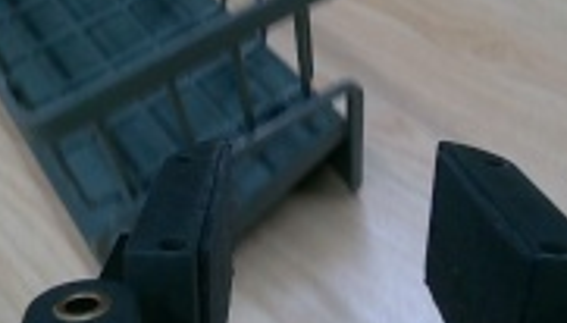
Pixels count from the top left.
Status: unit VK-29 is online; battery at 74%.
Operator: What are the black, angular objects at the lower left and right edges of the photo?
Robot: The gripper's fingers
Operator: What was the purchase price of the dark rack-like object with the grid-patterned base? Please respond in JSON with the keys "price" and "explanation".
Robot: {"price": null, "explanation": "The purchase price cannot be determined from the photo."}
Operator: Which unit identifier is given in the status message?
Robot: VK-29
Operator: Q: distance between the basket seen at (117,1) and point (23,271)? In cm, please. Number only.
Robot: 12.6
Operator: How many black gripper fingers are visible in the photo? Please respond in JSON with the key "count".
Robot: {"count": 2}
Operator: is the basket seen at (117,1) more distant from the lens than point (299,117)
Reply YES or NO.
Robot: YES
